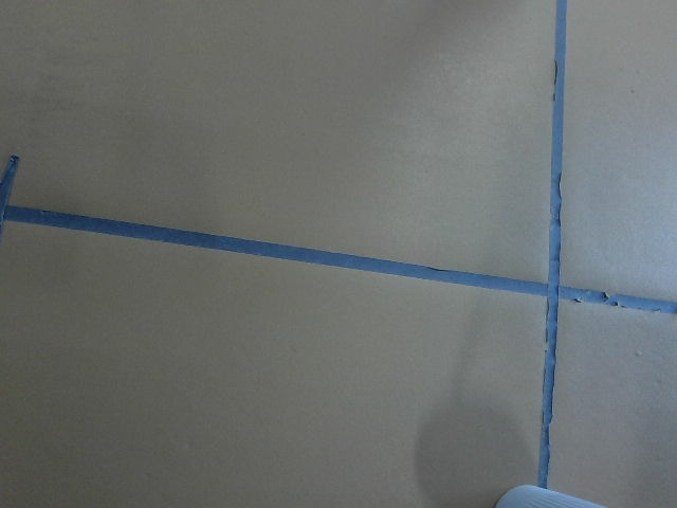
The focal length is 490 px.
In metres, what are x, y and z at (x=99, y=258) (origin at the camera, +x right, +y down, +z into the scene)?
(-0.160, 0.001, 0.329)

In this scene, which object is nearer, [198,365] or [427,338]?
[198,365]

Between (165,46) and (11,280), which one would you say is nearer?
(11,280)

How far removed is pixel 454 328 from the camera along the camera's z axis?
37.2cm

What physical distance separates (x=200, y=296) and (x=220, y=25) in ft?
0.66

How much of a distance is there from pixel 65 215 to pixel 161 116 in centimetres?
9.4

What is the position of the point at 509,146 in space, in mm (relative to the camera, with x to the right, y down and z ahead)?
(139, -90, 403)

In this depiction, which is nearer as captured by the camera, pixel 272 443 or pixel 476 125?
pixel 272 443

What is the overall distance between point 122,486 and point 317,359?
0.15m

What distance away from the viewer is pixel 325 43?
1.253 feet

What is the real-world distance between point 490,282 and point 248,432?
211 mm

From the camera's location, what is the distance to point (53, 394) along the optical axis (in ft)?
1.02

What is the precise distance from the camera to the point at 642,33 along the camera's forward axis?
447mm

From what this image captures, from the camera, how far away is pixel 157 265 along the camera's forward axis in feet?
1.10

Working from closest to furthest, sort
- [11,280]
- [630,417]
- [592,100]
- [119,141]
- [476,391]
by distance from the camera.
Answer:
[11,280], [119,141], [476,391], [630,417], [592,100]

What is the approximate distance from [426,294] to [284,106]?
0.18 m

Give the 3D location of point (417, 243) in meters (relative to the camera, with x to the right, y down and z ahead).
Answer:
(0.060, -0.010, 0.376)

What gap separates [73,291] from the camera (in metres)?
0.32

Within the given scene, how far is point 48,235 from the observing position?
324 mm

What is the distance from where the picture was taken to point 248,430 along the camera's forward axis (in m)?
0.33

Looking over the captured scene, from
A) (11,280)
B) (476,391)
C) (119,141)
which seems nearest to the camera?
(11,280)

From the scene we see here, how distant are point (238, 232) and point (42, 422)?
0.17m

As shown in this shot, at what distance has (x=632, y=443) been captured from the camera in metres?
0.39
